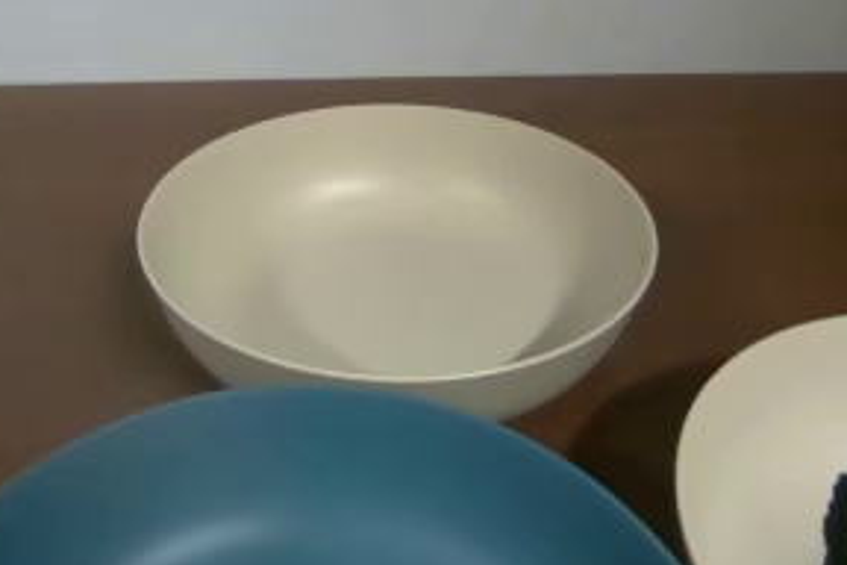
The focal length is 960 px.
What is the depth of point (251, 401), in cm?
28.6
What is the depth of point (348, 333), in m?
0.393
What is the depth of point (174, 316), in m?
0.329
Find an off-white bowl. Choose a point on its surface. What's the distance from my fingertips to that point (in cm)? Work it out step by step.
Where the fingertips would meet: pixel (321, 538), depth ≈ 9.5 cm
Off-white bowl: pixel (395, 248), depth ≈ 44.4 cm
Ahead = object depth - fingertip depth = 44.4 - 9.5 = 34.9 cm
Right of the fingertips ≈ 3.3 cm
Down from the fingertips ≈ -0.7 cm
Distance = sqrt(ahead^2 + right^2 + down^2) = sqrt(34.9^2 + 3.3^2 + (-0.7)^2) = 35.1 cm
